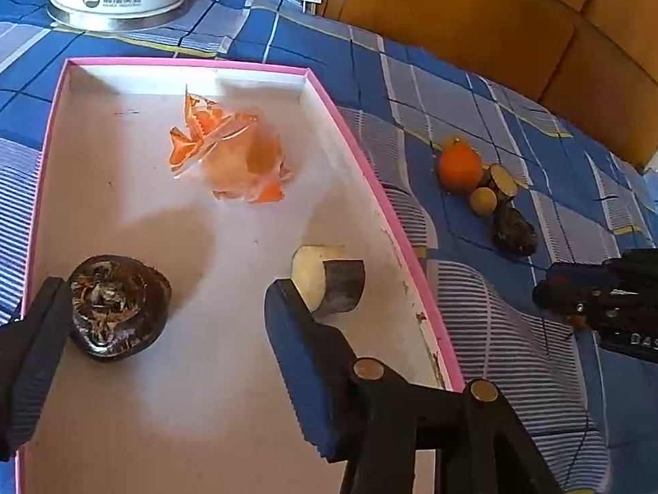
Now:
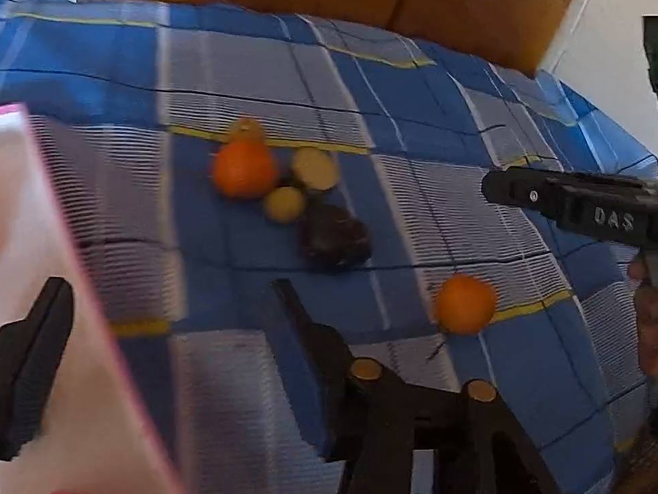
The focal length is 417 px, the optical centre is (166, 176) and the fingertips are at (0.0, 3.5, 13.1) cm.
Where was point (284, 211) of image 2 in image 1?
[484, 204]
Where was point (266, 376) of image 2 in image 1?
[487, 305]
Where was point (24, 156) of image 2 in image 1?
[303, 112]
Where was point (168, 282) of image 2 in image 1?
[425, 224]
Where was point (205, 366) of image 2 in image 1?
[452, 286]
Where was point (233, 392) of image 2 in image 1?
[469, 307]
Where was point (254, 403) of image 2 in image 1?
[481, 318]
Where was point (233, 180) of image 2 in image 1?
[454, 172]
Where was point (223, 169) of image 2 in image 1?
[447, 163]
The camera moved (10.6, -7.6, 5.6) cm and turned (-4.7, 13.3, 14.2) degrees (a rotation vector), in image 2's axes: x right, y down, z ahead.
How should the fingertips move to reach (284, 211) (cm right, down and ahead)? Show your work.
Same point in image 1: (484, 204)
Lens distortion: too large to triangulate
Depth by eye ≈ 24.7 cm
Right of the camera ≈ 7.2 cm
Down from the camera ≈ 2.1 cm
From the fingertips = (right, down, depth) - fingertips = (7.2, 2.1, 24.7) - (0.0, 3.5, 13.1) = (7.2, -1.4, 11.6) cm
Would the fingertips close on that exact spot? no
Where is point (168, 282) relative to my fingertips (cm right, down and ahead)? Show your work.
Same point in image 1: (425, 224)
Lens distortion: large, but it has little effect on this depth
With the camera's turn undone = (425, 224) rotated by (4.7, -13.3, -14.2) degrees = (306, 140)
Disparity in y = 140 - 282 = -142 px
Pixels from centre = 140 - 176 = -36 px
Depth = (focal length · move down - pixels from centre · move ahead) / disparity = (417 · (-7.6) - (-36) · 5.6) / (-142) = (-3169.2 - (-201.6)) / (-142) = -2967.6 / (-142) = 20.9 cm
Right of the camera = (x - centre x) · depth / focal length = (168 - 166) · 20.9 / 417 = 0.1 cm
Down from the camera = (y - centre y) · depth / focal length = (282 - 176) · 20.9 / 417 = 5.3 cm
From the fingertips = (right, down, depth) - fingertips = (0.1, 5.3, 20.9) - (0.0, 3.5, 13.1) = (0.1, 1.8, 7.8) cm
Would the fingertips close on that exact spot? no
